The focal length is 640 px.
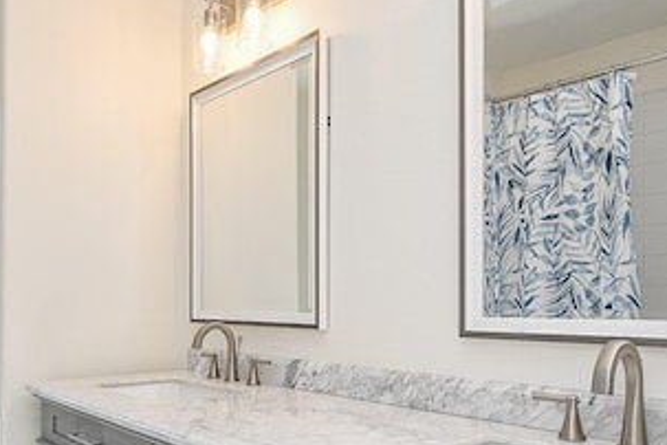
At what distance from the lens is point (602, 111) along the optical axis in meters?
1.38

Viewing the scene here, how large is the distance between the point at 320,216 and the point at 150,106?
0.96 metres

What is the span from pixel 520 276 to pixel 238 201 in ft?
3.49

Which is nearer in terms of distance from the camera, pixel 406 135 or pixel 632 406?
pixel 632 406

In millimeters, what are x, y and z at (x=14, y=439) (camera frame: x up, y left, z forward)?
(-698, 1030, 1912)

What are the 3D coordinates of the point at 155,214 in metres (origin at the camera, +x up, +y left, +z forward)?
(0.02, 0.67, 2.39)

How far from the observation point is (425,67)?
1.65 meters

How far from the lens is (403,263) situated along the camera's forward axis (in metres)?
1.64

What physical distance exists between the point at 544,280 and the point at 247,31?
1260 mm

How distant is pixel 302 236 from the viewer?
1.92 m

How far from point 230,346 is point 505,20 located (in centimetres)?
120

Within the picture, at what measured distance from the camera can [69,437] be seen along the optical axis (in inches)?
68.7

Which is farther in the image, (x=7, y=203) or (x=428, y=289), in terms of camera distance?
(x=7, y=203)

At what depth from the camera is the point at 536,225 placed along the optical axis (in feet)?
4.69

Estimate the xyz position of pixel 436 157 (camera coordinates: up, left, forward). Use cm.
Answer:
(14, -24, 160)

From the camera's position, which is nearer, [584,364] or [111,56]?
[584,364]

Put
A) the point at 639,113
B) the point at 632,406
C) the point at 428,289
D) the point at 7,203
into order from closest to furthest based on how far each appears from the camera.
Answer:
the point at 632,406 → the point at 639,113 → the point at 428,289 → the point at 7,203

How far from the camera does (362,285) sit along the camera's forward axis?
1730mm

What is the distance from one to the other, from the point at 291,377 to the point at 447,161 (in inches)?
31.0

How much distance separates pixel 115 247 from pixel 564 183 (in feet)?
5.04

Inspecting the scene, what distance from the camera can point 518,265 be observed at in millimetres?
1428

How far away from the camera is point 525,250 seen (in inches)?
56.2

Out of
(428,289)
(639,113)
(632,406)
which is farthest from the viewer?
(428,289)
